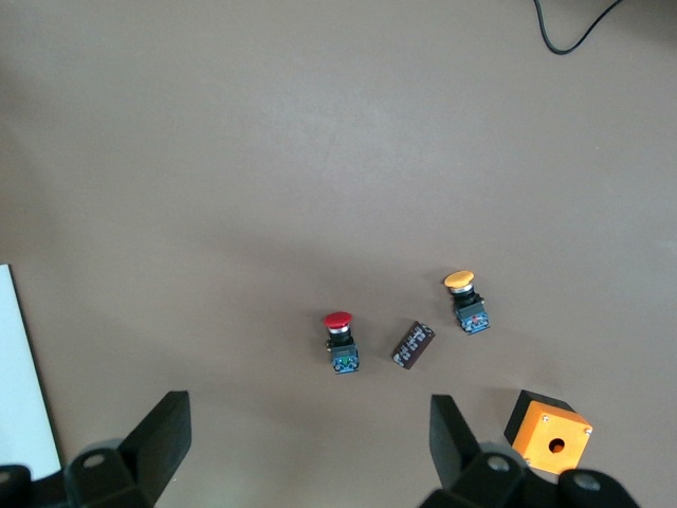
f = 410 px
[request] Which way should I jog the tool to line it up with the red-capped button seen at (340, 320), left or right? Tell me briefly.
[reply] right
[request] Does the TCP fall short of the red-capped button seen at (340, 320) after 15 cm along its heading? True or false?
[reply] true
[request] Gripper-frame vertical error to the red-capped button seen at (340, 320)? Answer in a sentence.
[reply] It's 6.9 cm down.
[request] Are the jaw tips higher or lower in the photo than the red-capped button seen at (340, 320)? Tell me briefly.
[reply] In the photo, the jaw tips appear lower than the red-capped button seen at (340, 320).
